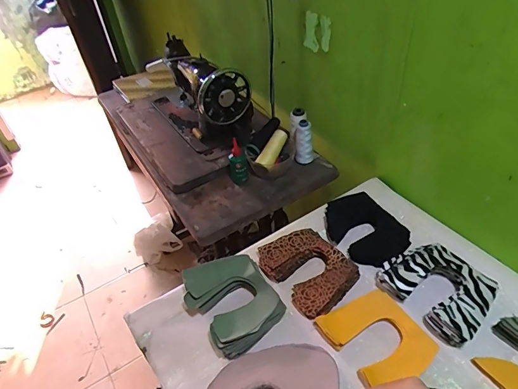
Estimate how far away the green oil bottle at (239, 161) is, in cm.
91.2
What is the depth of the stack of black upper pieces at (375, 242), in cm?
75.9
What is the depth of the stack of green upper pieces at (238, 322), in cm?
65.8
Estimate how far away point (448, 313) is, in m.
0.608
